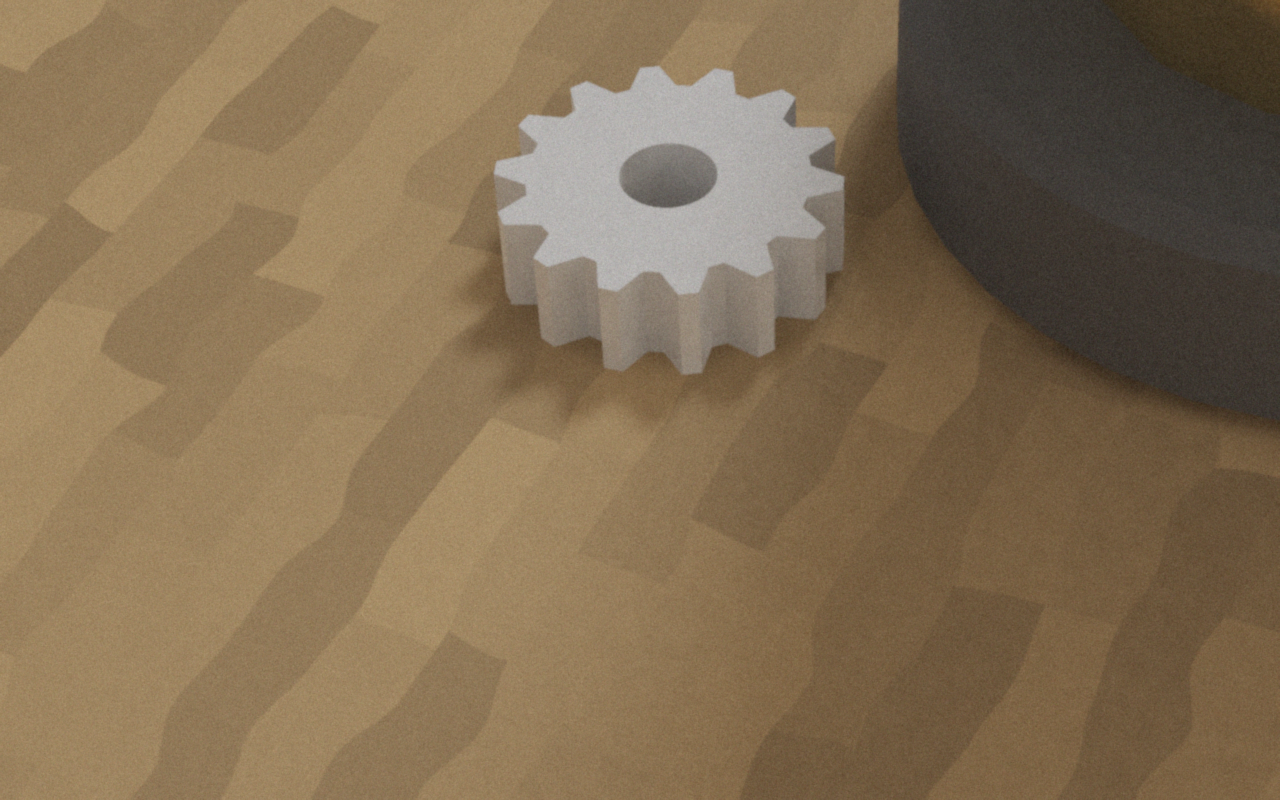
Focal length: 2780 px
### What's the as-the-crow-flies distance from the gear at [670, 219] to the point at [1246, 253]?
0.086 m

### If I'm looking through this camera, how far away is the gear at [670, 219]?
0.413 m

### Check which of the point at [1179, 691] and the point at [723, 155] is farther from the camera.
The point at [723, 155]

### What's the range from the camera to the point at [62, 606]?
0.386 m

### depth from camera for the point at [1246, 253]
0.378 m

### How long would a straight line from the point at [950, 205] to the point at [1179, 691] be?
0.088 m

